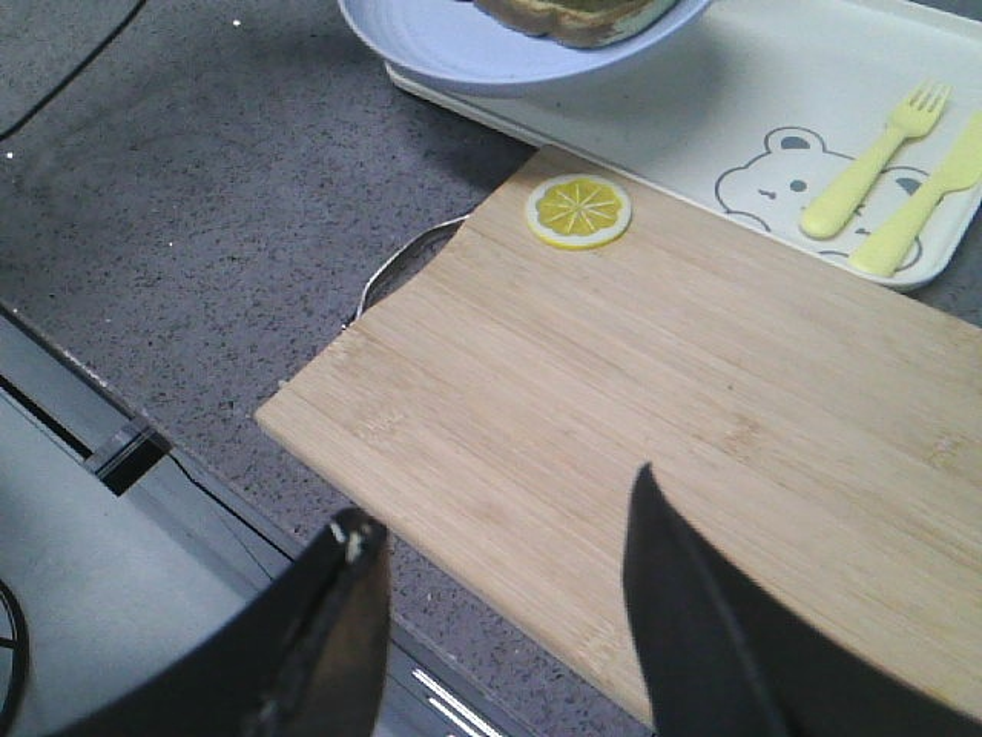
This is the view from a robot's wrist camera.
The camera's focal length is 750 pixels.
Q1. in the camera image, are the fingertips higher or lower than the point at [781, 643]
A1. higher

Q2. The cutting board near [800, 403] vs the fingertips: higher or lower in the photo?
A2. higher

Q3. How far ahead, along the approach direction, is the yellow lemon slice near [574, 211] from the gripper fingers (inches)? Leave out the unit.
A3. 12.6

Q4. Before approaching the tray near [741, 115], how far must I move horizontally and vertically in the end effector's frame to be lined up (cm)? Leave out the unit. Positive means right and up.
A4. +15.7, +4.1

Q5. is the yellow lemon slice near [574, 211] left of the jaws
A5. no

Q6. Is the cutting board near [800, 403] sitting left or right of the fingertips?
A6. right

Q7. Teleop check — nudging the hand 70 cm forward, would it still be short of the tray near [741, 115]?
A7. no

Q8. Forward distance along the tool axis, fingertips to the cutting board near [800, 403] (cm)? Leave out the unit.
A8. 21.4

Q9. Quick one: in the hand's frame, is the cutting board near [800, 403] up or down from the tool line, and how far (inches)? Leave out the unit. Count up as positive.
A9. -2.8

